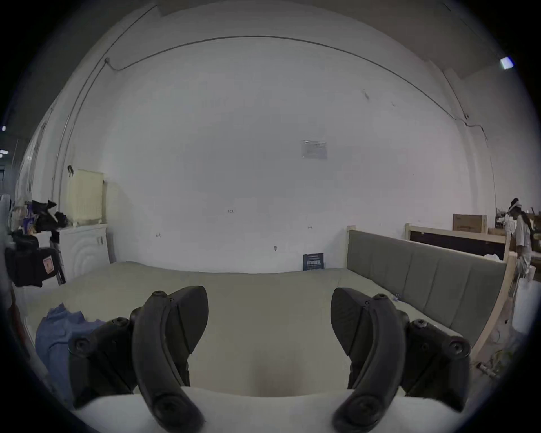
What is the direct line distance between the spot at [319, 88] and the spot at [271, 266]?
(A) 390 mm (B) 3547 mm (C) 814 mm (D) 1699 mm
(D) 1699 mm
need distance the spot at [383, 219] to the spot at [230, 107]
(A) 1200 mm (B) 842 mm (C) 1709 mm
(C) 1709 mm
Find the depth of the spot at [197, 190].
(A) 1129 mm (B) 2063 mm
(A) 1129 mm
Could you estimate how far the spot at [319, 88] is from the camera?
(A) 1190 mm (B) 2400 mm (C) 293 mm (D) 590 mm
(A) 1190 mm
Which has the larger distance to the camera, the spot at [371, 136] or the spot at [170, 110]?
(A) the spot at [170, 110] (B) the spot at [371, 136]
(B) the spot at [371, 136]
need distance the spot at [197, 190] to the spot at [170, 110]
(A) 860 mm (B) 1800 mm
(A) 860 mm
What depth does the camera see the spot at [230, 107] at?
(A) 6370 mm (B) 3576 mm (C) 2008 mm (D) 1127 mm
(D) 1127 mm
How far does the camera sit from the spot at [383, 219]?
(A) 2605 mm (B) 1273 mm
(B) 1273 mm
